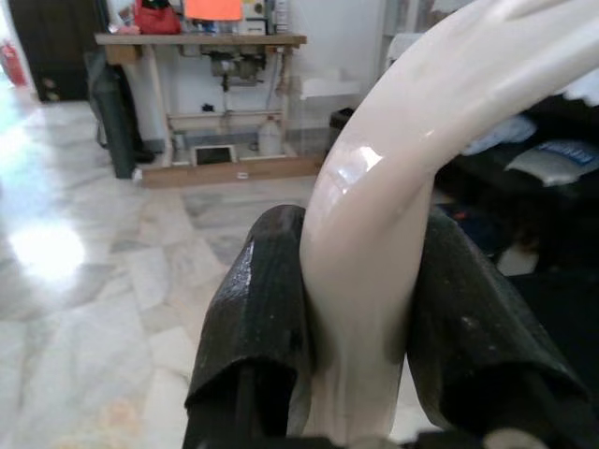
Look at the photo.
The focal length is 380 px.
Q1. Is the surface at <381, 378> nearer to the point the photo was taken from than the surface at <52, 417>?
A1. yes

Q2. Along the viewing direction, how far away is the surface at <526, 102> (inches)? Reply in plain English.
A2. From the lens, the surface at <526, 102> is about 3.2in away.

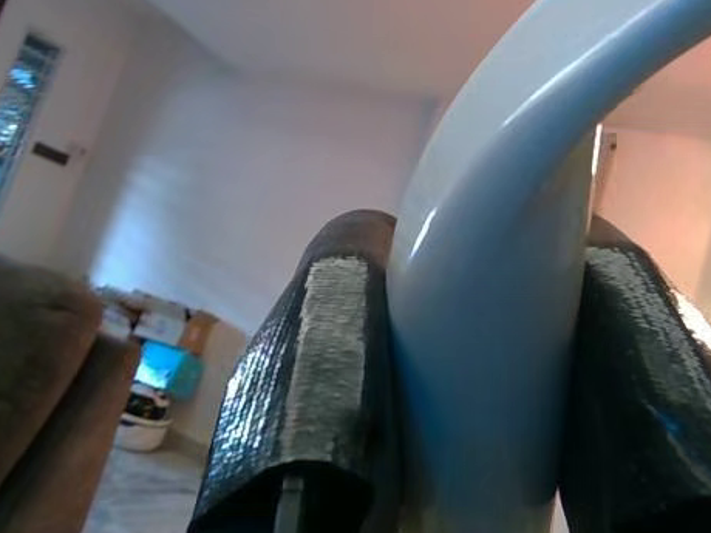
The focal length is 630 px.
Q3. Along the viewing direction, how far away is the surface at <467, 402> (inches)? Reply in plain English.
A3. From the lens, the surface at <467, 402> is about 2.6in away.

